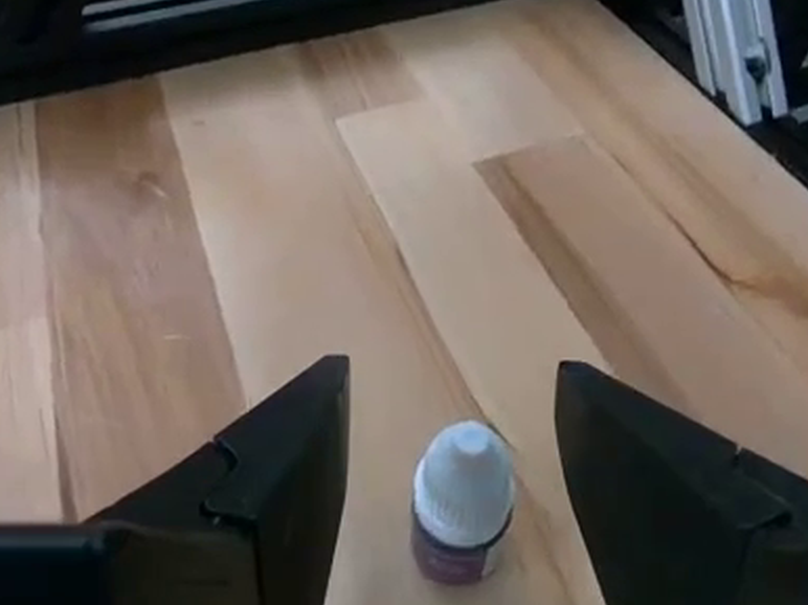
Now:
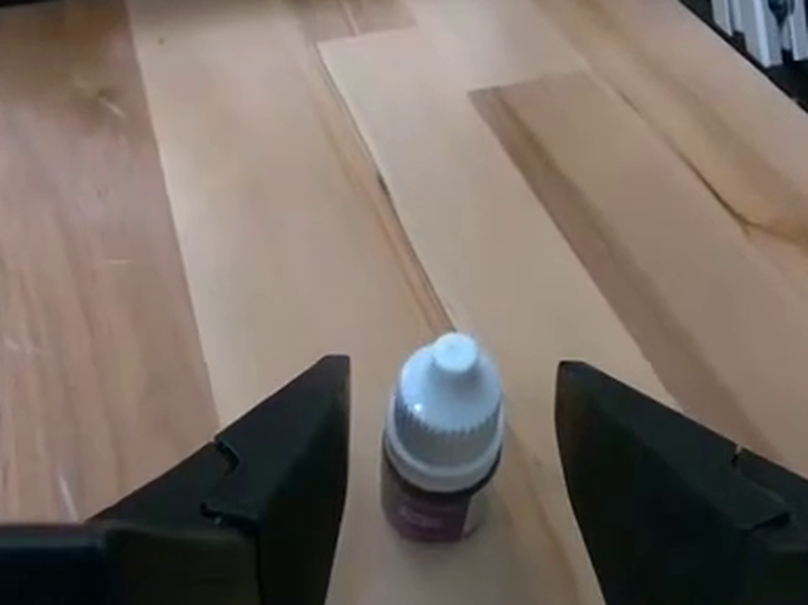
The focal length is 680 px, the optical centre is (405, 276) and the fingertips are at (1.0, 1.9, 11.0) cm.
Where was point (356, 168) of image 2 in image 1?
[377, 242]
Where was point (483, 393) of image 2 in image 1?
[498, 467]
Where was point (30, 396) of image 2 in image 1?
[105, 466]
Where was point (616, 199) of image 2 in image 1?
[611, 261]
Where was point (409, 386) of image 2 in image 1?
[434, 460]
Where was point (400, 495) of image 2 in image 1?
[429, 548]
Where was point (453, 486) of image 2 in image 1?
[473, 542]
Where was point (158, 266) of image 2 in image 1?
[206, 340]
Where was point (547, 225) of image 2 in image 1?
[549, 288]
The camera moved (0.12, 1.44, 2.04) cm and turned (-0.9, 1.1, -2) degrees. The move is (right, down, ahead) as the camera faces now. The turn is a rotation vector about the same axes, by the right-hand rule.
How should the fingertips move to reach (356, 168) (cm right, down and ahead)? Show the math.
In image 1: (377, 242)
Lens distortion: small
Corrected for the turn = (377, 242) rotated by (0.9, -1.1, 2) degrees = (365, 230)
Parallax in y = 230 - 168 = 62 px
Pixels from centre = 230 - 276 = -46 px
Depth = (focal length * move down - pixels from centre * move ahead) / parallax = (680 * 1.44 - (-46) * 2.04) / 62 = (979.2 - (-93.84)) / 62 = 1073.04 / 62 = 17.3 cm
Right of the camera = (x - centre x) * depth / focal length = (356 - 405) * 17.3 / 680 = -1.2 cm
Down from the camera = (y - centre y) * depth / focal length = (168 - 276) * 17.3 / 680 = -2.7 cm
Offset = (right, down, depth) - fingertips = (-1.2, -2.7, 17.3) - (1.0, 1.9, 11.0) = (-2.2, -4.6, 6.3) cm
Between the fingers? no
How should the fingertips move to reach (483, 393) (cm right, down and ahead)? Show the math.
In image 1: (498, 467)
Lens distortion: small
Corrected for the turn = (498, 467) rotated by (0.9, -1.1, 2) degrees = (478, 458)
Parallax in y = 458 - 393 = 65 px
Pixels from centre = 458 - 276 = 182 px
Depth = (focal length * move down - pixels from centre * move ahead) / parallax = (680 * 1.44 - 182 * 2.04) / 65 = (979.2 - 371.28) / 65 = 607.92 / 65 = 9.4 cm
Right of the camera = (x - centre x) * depth / focal length = (483 - 405) * 9.4 / 680 = 1.1 cm
Down from the camera = (y - centre y) * depth / focal length = (393 - 276) * 9.4 / 680 = 1.6 cm
Offset = (right, down, depth) - fingertips = (1.1, 1.6, 9.4) - (1.0, 1.9, 11.0) = (0.1, -0.3, -1.6) cm
Between the fingers? yes
